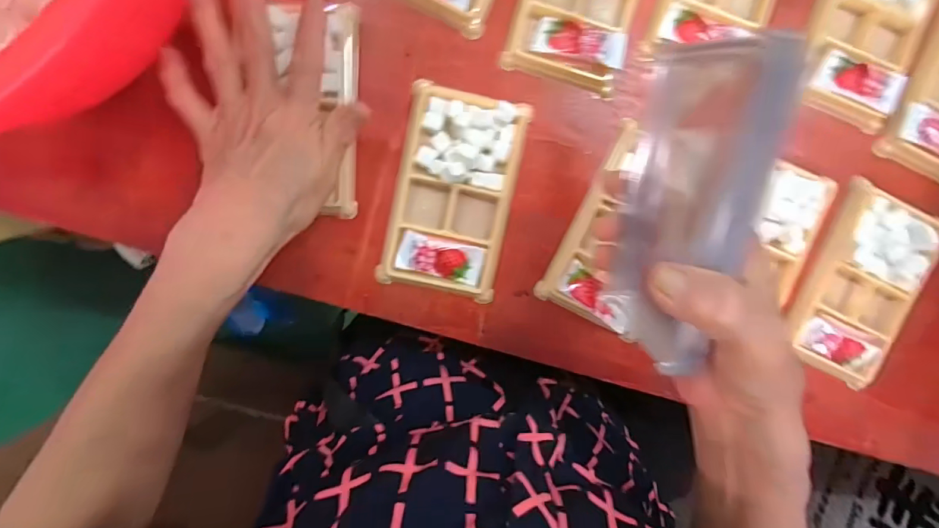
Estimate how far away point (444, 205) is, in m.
0.301
